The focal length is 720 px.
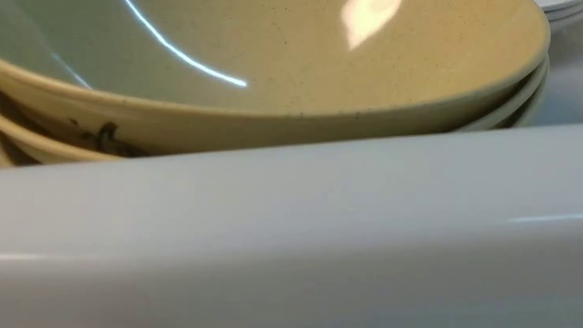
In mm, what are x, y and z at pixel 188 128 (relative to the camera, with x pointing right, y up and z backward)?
(-28, 9, -200)

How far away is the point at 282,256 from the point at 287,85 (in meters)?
0.23

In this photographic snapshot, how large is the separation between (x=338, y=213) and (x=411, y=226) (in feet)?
0.04

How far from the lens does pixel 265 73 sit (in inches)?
13.76

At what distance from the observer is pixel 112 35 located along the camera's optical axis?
1.062 feet

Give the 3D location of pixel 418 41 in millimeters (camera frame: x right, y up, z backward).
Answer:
(59, 57, -330)

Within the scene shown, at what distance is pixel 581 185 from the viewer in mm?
127

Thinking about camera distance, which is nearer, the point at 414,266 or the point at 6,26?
the point at 414,266

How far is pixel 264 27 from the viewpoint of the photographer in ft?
1.18

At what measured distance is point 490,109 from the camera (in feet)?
0.72

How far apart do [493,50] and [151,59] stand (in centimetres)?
15.1

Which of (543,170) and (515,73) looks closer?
(543,170)

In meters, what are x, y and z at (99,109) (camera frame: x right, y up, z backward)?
(-0.052, 0.015, -0.204)

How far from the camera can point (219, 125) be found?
0.20m

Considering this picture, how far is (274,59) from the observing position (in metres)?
0.35

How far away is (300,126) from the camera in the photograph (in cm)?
19.8

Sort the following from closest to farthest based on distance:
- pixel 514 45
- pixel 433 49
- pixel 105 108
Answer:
1. pixel 105 108
2. pixel 514 45
3. pixel 433 49

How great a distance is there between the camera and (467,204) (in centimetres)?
12.7

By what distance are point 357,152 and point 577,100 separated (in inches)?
11.99

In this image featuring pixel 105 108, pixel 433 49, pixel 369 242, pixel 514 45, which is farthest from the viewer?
pixel 433 49

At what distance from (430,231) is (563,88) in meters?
0.32

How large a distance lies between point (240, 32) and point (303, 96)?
4.6 cm
